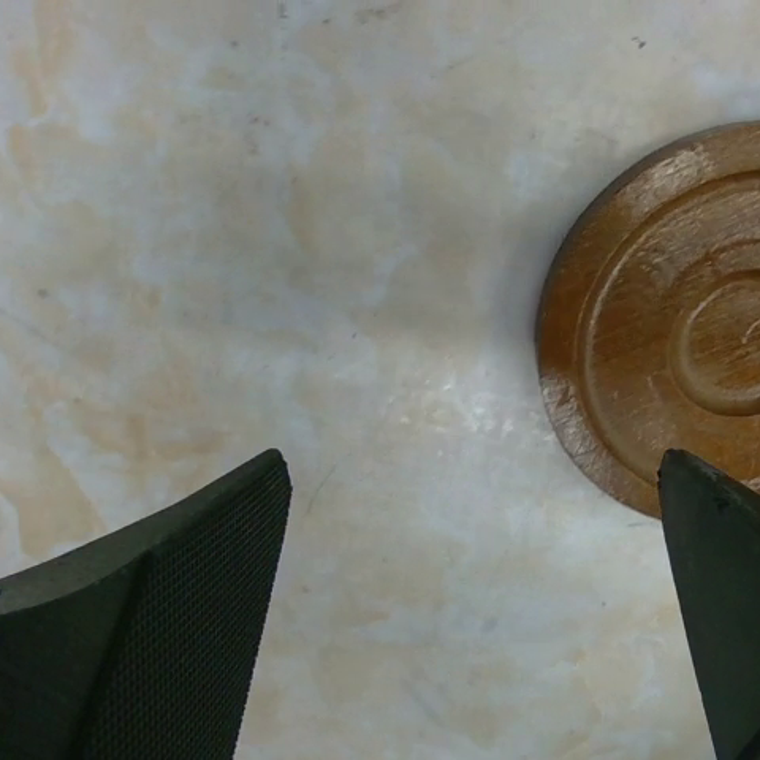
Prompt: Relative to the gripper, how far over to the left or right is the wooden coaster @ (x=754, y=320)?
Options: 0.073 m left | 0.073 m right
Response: 0.073 m right

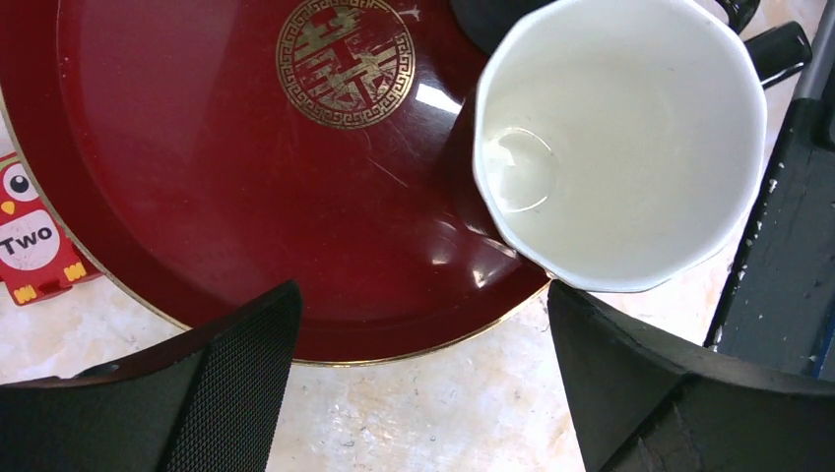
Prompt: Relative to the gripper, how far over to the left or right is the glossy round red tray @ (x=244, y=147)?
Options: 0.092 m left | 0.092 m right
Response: 0.092 m left

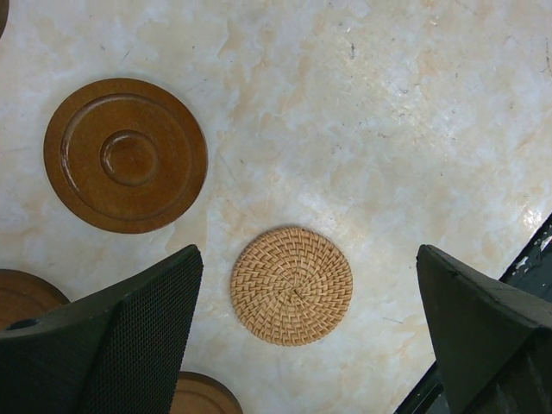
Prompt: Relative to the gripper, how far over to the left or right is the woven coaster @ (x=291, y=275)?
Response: 0.014 m left

